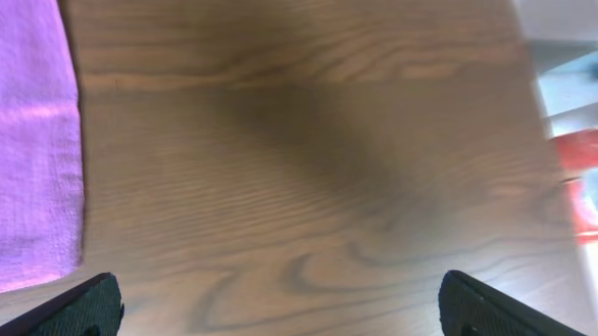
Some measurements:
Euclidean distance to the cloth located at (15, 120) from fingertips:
11.0 inches
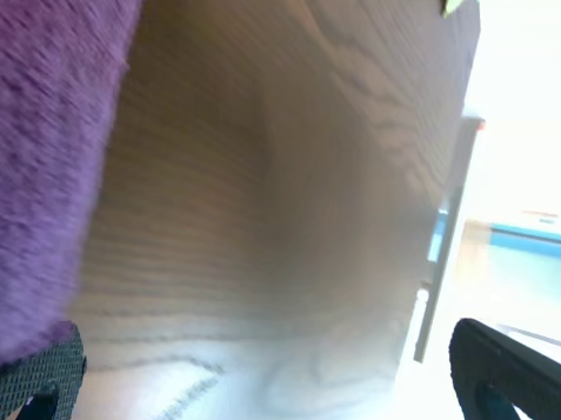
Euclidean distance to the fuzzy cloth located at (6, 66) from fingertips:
3.6 inches
